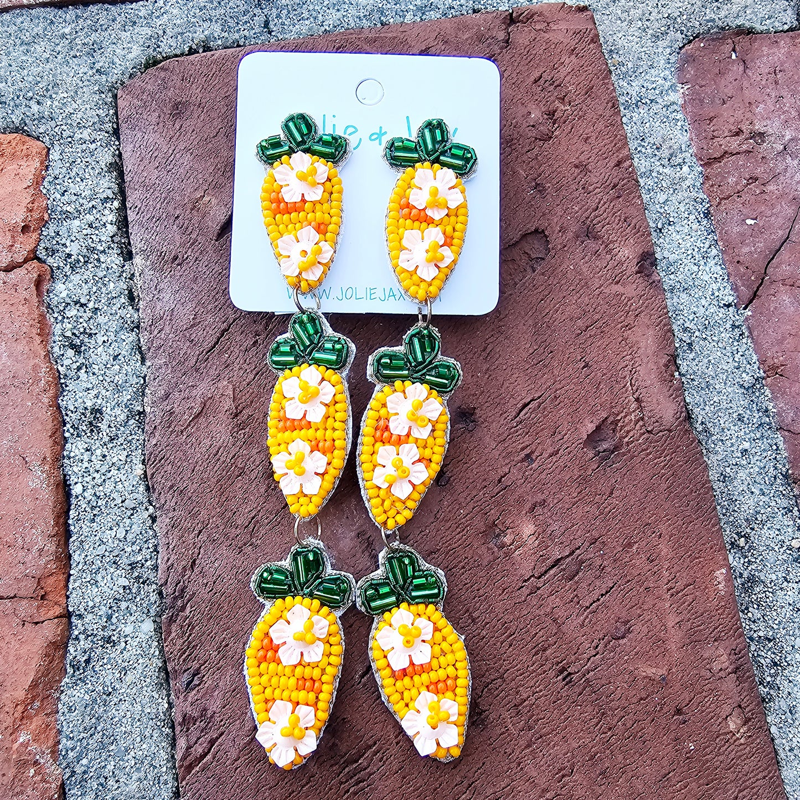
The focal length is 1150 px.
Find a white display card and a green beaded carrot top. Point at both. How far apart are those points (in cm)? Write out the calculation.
White display card: pixel (365, 174), depth ≈ 22.8 cm
Green beaded carrot top: pixel (305, 578), depth ≈ 21.6 cm
Offset across the image ≈ 7.9 cm
Depth offset = 22.8 − 21.6 = 1.2 cm
Total distance = √(offset across the image² + depth offset²) = √(7.9² + 1.2²) = 8.0 cm
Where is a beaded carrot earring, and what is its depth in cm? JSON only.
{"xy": [302, 449], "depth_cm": 21.6}
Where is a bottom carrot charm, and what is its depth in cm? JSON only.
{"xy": [296, 651], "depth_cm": 21.2}
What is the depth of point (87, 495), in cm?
22.1
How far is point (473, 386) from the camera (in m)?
0.225
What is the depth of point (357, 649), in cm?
21.9
